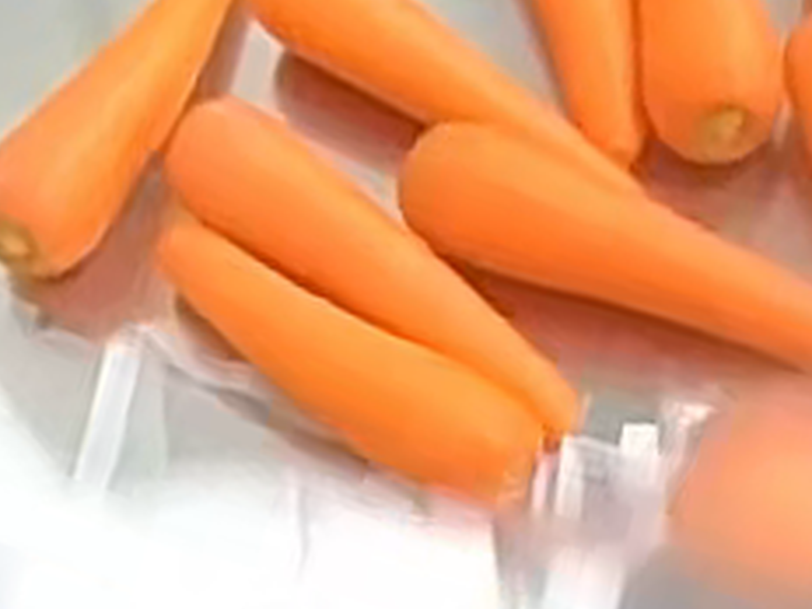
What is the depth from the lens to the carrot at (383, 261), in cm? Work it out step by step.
Edges: (170, 142), (579, 399)
Actual span across the line of sight: about 16.1 cm
Span in the image = sqrt((579 - 170)^2 + (399 - 142)^2) = 483 px
Focal length: about 2120 px
Distance from the camera = focal length * actual span / span in the image = 2120 * 16.1 / 483 = 70.7 cm
